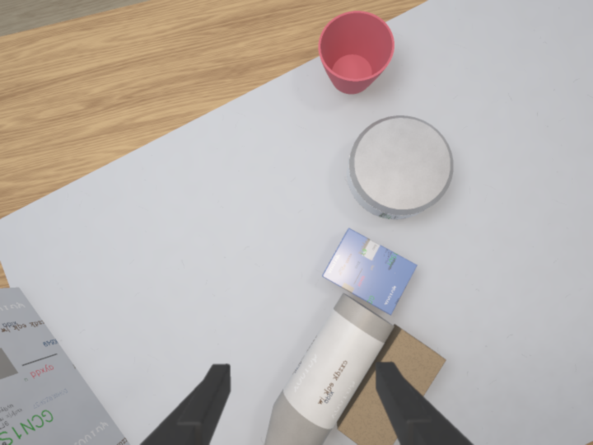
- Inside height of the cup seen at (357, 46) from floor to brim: 4 cm
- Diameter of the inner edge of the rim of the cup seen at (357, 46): 6 cm
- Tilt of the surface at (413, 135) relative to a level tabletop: 0 degrees
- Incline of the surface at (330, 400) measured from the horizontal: 19 degrees
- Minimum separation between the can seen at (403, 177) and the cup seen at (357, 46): 3 cm
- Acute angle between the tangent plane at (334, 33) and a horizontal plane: 77 degrees
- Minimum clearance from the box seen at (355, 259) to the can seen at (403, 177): 2 cm
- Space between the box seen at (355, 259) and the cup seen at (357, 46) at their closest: 12 cm
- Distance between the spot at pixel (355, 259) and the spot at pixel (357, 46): 20 cm
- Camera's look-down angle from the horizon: 82 degrees
